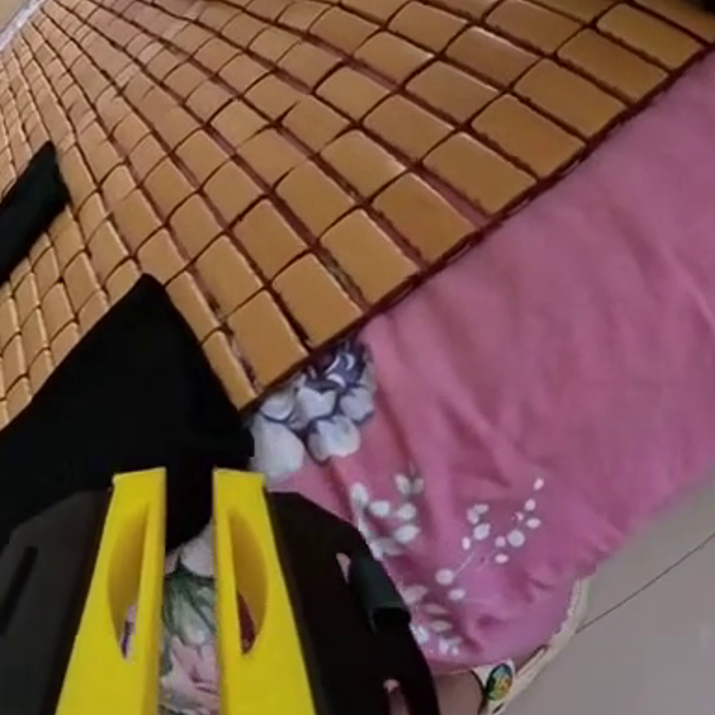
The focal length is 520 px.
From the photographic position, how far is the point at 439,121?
194mm

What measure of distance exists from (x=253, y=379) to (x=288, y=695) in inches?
5.17

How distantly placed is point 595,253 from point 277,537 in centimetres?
12.7

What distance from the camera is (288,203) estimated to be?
0.21m

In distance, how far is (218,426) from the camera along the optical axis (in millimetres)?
180

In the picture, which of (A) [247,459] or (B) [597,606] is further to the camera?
(B) [597,606]

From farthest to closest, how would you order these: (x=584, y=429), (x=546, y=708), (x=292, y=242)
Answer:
(x=546, y=708) > (x=292, y=242) > (x=584, y=429)

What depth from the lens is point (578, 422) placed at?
0.15 m

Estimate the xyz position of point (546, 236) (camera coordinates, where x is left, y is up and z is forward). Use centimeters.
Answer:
(-6.0, 3.8, 16.4)

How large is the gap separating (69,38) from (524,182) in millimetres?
514

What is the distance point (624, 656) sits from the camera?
0.49 meters

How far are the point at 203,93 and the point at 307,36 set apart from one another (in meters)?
0.07

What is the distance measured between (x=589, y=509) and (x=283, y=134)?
190 millimetres

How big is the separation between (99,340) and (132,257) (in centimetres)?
5.2

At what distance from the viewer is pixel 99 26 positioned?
0.41m

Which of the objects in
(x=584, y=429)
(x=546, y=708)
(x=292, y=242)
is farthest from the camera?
(x=546, y=708)

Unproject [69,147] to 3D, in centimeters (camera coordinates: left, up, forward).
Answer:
(19.2, 16.1, 32.7)

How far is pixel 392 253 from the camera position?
0.589ft

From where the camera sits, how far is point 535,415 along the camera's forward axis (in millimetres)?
150

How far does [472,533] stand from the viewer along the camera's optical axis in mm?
154

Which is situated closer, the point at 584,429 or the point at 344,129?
the point at 584,429

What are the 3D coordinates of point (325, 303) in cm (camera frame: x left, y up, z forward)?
(1.0, 1.8, 18.3)

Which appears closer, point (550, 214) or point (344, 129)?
point (550, 214)
